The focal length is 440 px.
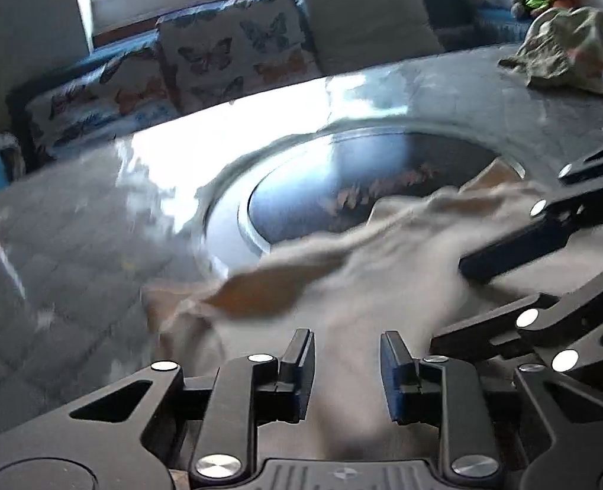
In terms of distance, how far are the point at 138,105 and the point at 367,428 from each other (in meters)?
1.71

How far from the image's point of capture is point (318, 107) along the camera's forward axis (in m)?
0.53

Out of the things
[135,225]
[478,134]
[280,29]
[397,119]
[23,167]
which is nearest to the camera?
[135,225]

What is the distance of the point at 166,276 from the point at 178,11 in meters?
2.35

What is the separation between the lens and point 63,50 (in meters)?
1.61

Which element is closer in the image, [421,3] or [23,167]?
[23,167]

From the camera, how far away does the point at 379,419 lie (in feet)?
0.50

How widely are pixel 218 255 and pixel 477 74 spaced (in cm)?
48.6

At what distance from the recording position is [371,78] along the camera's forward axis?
2.001ft

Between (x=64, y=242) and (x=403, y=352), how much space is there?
0.35 metres

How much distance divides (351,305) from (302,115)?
356mm

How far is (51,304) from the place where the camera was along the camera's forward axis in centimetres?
28.9

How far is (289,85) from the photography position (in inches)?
68.85

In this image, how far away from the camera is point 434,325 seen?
0.18 metres

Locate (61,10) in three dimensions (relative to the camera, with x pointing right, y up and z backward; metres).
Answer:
(-1.099, 1.016, -1.526)

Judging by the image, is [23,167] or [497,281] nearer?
[497,281]

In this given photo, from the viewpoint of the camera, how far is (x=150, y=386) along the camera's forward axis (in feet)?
0.29

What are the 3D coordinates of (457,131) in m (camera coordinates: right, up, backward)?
(0.158, 0.117, -0.418)

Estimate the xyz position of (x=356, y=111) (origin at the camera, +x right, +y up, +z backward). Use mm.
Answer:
(64, 159, -503)

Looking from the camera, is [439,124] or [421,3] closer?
[439,124]

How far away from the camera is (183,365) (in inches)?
7.56

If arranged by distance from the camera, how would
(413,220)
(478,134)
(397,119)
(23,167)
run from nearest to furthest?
(413,220)
(478,134)
(397,119)
(23,167)

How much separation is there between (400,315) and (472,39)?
7.349ft
